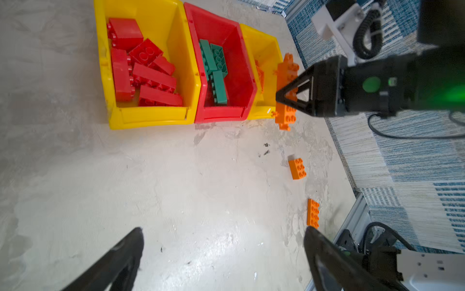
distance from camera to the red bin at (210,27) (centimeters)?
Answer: Its depth is about 31.6 cm.
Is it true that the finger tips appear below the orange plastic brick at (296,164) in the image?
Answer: Yes.
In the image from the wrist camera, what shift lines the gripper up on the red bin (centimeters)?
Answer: Just 1.9 cm left and 12.9 cm up.
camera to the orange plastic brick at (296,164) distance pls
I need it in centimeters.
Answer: Approximately 42.2 cm.
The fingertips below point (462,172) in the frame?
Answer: Yes.
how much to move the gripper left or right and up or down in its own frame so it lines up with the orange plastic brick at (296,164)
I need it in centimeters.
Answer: You'd move 19.4 cm right and 15.3 cm down.
